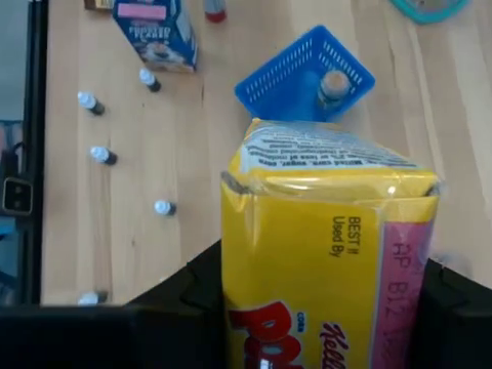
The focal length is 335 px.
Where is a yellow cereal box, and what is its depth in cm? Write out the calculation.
Location: (323, 236)
Opposite edges: (222, 244), (428, 244)
Size in pixels = 428 - 222 = 206 px
Physical size: about 4.0 cm
Distance from the camera = focal length * physical size / size in pixels = 335 * 4.0 / 206 = 6.5 cm
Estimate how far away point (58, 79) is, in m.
0.494
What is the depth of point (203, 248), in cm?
44.9
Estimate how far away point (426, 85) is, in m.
0.494
